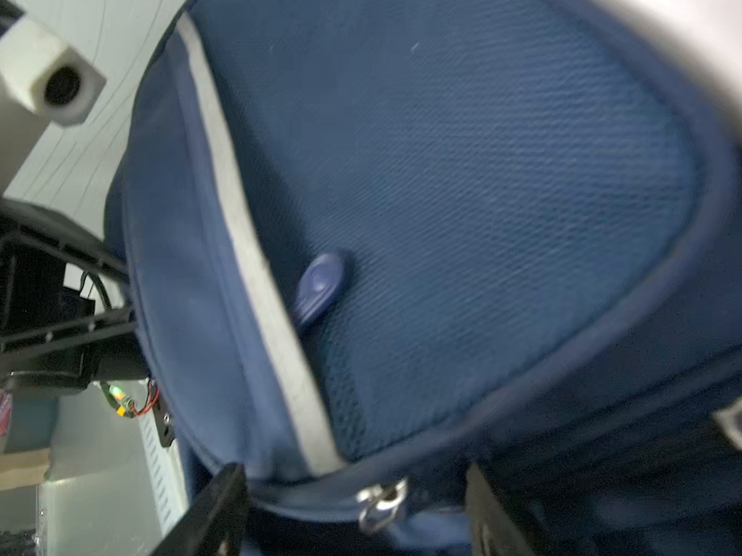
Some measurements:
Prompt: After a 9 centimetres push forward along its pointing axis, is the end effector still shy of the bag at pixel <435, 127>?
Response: no

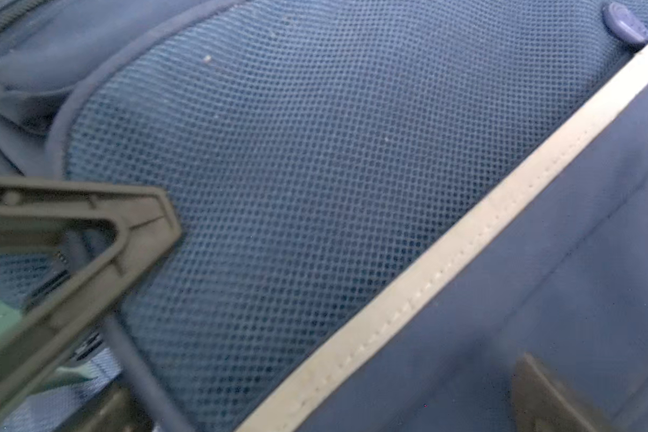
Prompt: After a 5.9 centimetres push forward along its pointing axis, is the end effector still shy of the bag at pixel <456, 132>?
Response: no

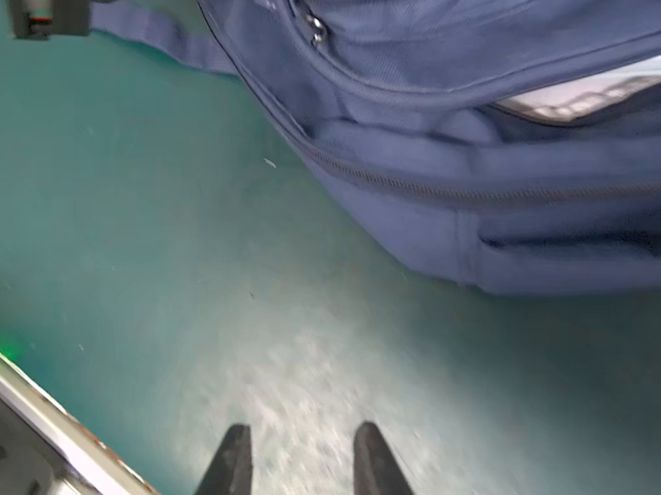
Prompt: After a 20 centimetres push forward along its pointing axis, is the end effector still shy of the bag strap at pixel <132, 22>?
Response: yes

